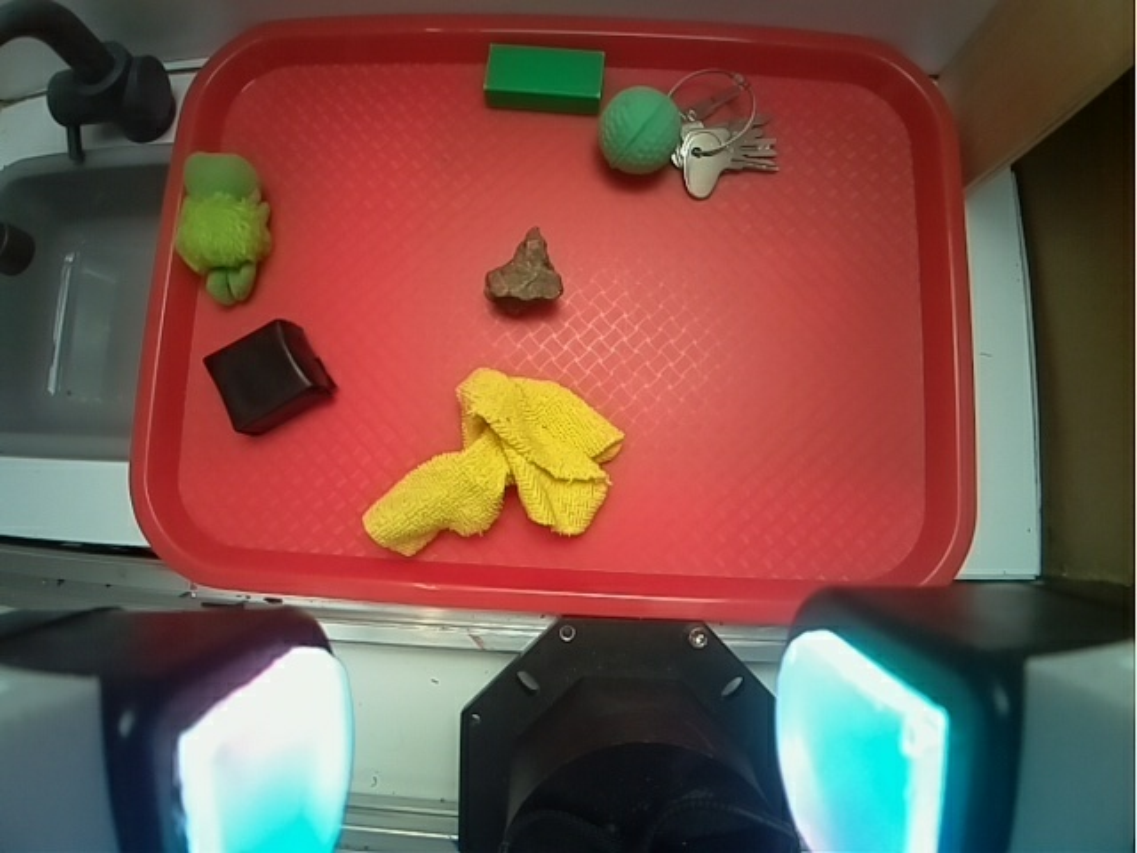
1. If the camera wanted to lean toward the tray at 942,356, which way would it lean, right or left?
Right.
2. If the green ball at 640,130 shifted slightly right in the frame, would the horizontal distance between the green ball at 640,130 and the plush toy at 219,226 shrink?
No.
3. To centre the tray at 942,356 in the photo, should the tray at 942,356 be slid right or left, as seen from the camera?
Left.
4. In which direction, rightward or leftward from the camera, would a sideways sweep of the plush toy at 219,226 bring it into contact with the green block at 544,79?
Rightward.
